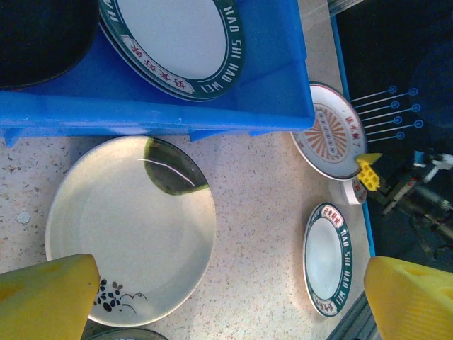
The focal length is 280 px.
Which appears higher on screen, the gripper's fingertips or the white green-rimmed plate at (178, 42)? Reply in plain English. In the picture, the white green-rimmed plate at (178, 42) appears higher than the gripper's fingertips.
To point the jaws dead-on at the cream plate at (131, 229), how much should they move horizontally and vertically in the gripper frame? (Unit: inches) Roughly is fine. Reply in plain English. The alignment correction needed for the cream plate at (131, 229) in the gripper's own frame is 3 inches to the left and 3 inches down.
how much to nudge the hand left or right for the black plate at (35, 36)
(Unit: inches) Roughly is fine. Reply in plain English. With respect to the gripper tips, the lateral displacement of the black plate at (35, 36) is 5 inches to the left.
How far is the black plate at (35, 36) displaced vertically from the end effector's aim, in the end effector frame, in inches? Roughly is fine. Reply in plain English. In the gripper frame, the vertical correction needed to align with the black plate at (35, 36) is 3 inches up.
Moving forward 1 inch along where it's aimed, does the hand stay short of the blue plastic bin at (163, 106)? Yes.
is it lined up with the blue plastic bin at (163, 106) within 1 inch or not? No.
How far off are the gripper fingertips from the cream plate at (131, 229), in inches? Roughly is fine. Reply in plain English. The cream plate at (131, 229) lies roughly 6 inches from the fingertips.
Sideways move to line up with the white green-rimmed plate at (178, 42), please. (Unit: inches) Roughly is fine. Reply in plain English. The side-to-side move that centers the gripper on the white green-rimmed plate at (178, 42) is 2 inches to the left.
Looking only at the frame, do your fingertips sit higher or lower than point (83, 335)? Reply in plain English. The fingertips are higher in the frame.
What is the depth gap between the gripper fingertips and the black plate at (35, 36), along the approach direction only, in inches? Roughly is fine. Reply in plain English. The remaining forward travel before the fingers are even with the black plate at (35, 36) is 5 inches.
